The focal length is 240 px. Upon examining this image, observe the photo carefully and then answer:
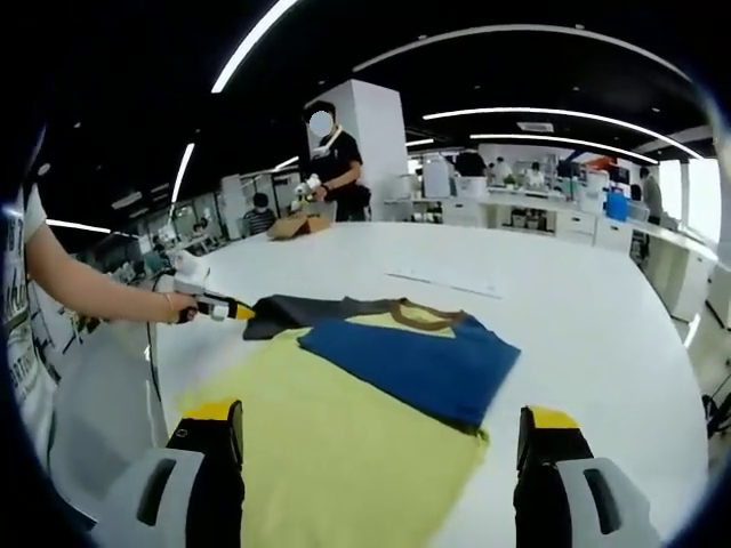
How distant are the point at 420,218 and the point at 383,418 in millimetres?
3133

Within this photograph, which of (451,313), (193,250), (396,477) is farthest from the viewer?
(193,250)

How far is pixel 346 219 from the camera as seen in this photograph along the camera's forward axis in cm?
161.0

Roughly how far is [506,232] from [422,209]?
2337 mm

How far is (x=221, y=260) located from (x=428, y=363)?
1271mm

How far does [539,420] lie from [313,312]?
42.7 cm

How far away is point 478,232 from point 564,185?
5.355m

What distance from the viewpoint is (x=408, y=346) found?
0.339 metres

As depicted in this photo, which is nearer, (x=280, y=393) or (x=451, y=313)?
(x=280, y=393)

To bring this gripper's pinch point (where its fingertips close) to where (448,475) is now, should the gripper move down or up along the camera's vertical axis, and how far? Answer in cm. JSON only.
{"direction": "down", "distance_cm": 10.6}

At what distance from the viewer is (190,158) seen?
3.258 metres

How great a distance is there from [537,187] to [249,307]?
19.599 feet

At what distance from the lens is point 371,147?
2564 mm

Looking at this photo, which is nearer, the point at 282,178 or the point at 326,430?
the point at 326,430

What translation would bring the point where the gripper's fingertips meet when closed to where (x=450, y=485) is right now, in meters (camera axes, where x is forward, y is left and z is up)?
(0.028, -0.052, -0.111)

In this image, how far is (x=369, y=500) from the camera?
0.503 feet

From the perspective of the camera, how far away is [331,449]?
0.207 meters

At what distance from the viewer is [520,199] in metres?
2.258

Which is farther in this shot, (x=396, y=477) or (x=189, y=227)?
(x=189, y=227)

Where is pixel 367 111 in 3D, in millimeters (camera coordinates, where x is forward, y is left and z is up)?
(2375, 131, 2288)

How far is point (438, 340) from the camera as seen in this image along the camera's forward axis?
0.341m

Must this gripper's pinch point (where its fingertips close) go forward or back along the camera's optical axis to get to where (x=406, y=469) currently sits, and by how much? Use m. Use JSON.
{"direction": "forward", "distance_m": 0.052}

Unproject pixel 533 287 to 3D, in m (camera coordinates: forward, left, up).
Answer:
(0.455, -0.344, 0.018)

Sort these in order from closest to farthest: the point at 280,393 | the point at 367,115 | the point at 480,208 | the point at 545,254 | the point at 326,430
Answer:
1. the point at 326,430
2. the point at 280,393
3. the point at 545,254
4. the point at 480,208
5. the point at 367,115

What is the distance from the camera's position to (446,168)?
7.149 feet

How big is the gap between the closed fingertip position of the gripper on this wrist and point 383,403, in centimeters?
14.7

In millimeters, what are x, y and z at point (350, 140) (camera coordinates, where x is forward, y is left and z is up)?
(1386, 186, 1039)
